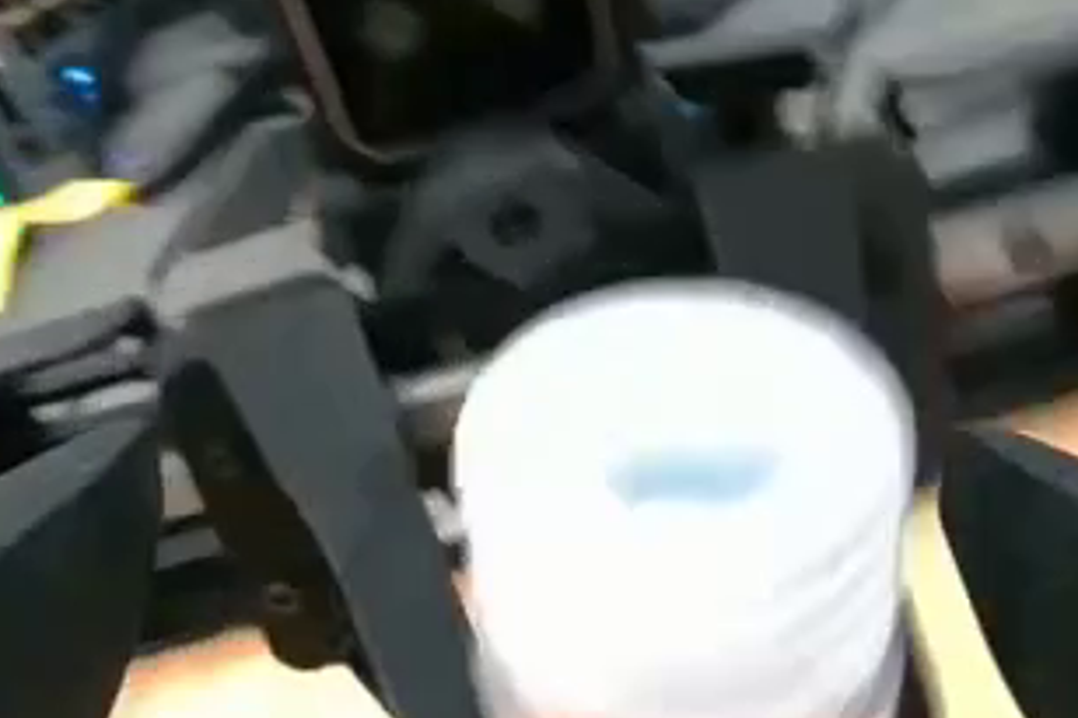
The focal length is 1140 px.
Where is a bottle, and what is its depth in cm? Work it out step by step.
Location: (684, 436)
Edges: (470, 593), (901, 593)
Apparent span = 901 - 470 = 431 px
True span ≈ 3.1 cm
Distance = focal length · true span / apparent span = 1140 · 3.1 / 431 = 8.2 cm
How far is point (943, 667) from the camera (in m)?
0.40
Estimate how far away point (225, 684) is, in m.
0.52
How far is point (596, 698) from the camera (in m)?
0.07
